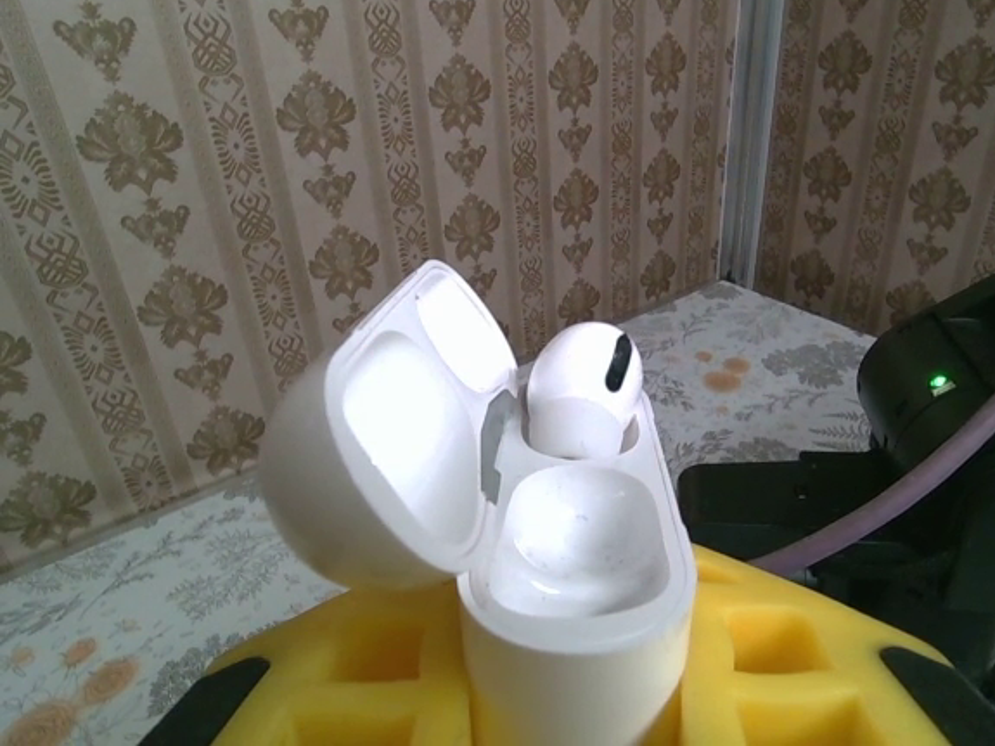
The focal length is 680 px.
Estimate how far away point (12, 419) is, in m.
0.511
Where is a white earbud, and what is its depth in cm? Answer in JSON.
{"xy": [585, 374], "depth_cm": 8.5}
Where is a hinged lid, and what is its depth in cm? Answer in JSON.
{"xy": [371, 452], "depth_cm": 5.2}
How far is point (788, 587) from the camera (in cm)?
7.3
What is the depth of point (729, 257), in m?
0.990
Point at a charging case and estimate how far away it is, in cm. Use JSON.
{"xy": [402, 473], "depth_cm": 5.5}
